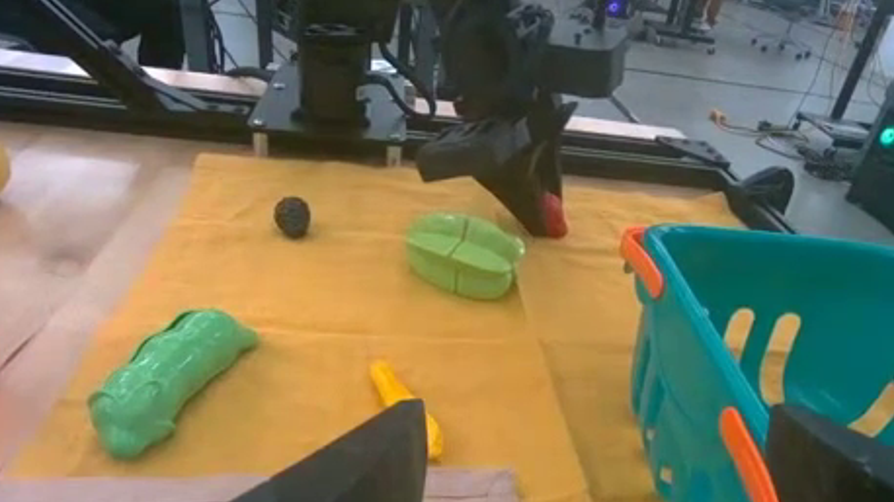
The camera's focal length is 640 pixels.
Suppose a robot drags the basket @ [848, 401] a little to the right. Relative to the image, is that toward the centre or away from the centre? Away from the centre.
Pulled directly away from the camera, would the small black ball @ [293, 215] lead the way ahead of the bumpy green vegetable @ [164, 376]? Yes.
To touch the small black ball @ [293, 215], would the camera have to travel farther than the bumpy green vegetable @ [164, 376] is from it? Yes.
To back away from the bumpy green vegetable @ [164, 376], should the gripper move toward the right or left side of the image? Right.
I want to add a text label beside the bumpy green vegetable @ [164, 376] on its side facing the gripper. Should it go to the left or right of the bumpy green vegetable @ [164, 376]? Right.
